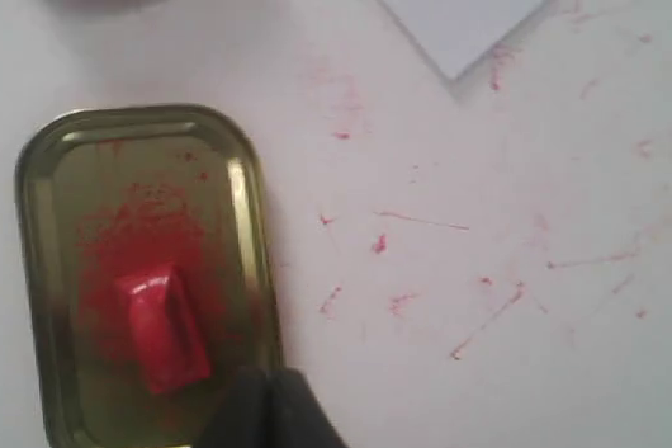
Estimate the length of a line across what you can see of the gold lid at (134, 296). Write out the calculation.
True span ≈ 8.8 cm
Opposite edges: (31, 309), (272, 280)
Span in the image = sqrt((272 - 31)^2 + (309 - 280)^2) = 243 px
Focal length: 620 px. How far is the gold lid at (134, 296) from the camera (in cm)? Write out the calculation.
Depth = focal length * true span / span in the image = 620 * 8.8 / 243 = 22.5 cm
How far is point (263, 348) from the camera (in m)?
0.234
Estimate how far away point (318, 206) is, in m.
0.247
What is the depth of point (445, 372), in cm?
25.1
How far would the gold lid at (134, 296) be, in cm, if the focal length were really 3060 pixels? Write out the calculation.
Depth = focal length * true span / span in the image = 3060 * 8.8 / 243 = 110.8 cm
